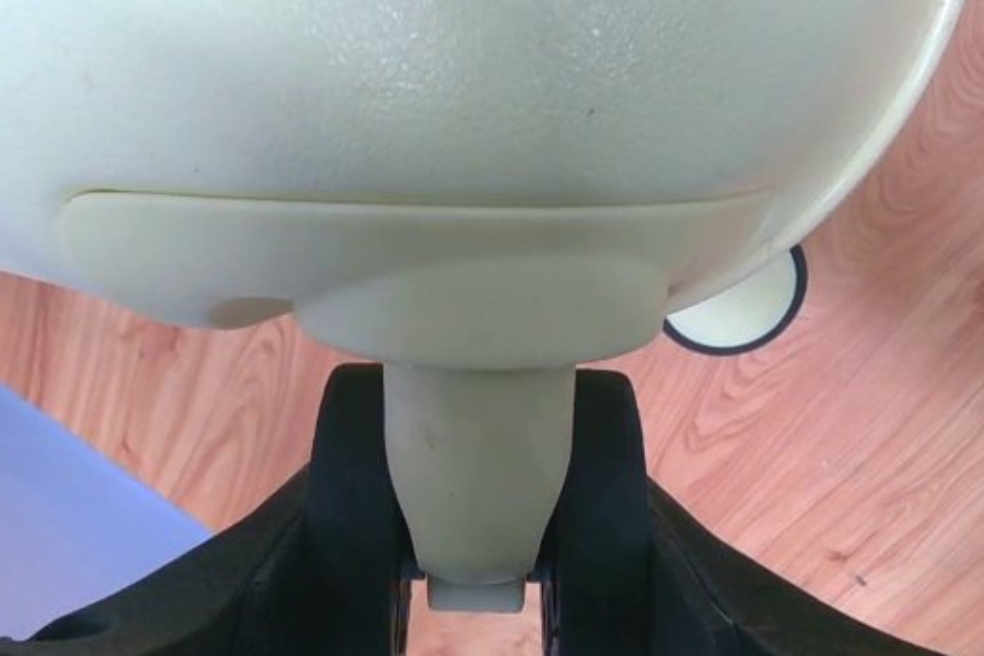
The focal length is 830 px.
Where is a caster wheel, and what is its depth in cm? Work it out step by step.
Location: (357, 540)
Endpoints: (305, 538), (408, 534)
Size in the image = √((408 − 305)² + (538 − 534)²) = 103 px
Physical size ≈ 1.3 cm
Distance from the camera = focal length × physical size ÷ size in the image = 830 × 1.3 ÷ 103 = 10.5 cm
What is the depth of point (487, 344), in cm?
8.2
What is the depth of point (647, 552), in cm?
10.6
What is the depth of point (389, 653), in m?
0.11
